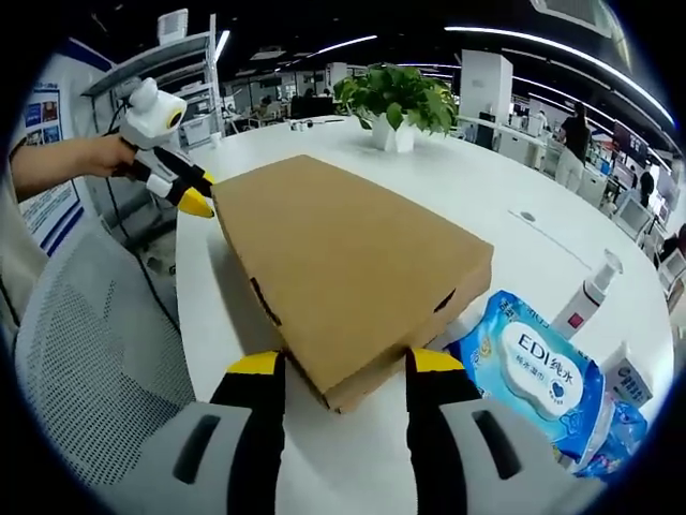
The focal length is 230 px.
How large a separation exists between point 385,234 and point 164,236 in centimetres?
240.0

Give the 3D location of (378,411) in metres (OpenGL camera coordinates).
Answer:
(0.027, -0.122, -0.143)

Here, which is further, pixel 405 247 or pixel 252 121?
pixel 252 121

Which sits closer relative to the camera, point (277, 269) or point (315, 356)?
point (315, 356)

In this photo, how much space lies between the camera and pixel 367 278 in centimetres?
12.5

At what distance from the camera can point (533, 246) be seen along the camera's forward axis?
28.5cm

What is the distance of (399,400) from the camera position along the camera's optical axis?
14.8cm

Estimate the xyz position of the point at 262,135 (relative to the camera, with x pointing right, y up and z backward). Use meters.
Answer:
(-0.454, 0.650, -1.068)

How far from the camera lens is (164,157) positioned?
8.32 inches

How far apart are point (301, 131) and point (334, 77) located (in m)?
6.065

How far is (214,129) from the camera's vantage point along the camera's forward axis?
1690 mm

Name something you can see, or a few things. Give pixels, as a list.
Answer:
- white spray bottle (587, 295)

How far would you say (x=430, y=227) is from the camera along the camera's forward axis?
0.155 meters

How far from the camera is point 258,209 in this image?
0.193m

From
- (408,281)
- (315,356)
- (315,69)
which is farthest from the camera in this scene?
(315,69)

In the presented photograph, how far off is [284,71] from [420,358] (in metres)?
7.256

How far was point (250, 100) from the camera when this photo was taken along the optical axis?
4910 mm
